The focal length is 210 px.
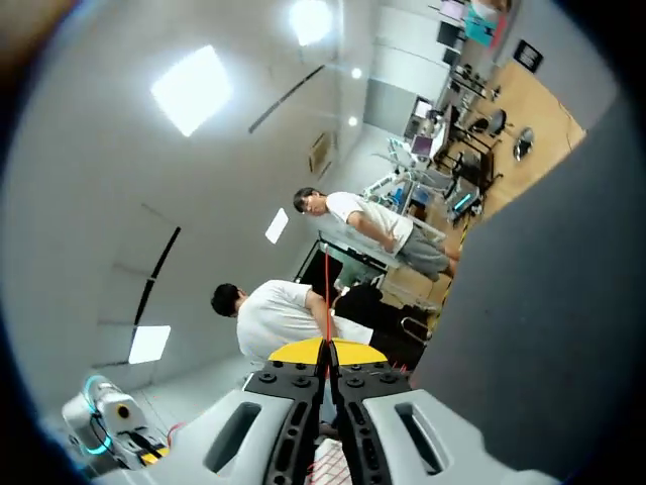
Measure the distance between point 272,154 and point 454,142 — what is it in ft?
12.637

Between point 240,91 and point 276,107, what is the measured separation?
66.5 centimetres

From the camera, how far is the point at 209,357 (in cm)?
343.1

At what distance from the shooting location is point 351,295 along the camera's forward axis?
147.1 centimetres

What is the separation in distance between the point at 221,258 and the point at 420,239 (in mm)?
2459

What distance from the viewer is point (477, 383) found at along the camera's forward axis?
226 millimetres

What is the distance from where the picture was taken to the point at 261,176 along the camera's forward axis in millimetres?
2645

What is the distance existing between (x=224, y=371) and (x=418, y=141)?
5.336 m

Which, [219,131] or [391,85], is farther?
[391,85]

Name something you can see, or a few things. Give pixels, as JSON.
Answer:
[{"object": "tape", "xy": [327, 291]}]

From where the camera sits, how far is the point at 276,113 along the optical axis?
7.144ft

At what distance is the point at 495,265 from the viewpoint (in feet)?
1.140

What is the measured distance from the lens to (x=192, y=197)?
1.706 meters

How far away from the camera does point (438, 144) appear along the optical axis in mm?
1738

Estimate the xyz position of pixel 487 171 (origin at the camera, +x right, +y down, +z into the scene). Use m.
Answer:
(1.872, -0.896, 1.883)

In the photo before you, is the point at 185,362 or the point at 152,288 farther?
the point at 185,362

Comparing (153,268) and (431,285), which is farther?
(431,285)

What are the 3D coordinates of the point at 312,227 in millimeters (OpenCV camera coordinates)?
(-411, -490, 5387)
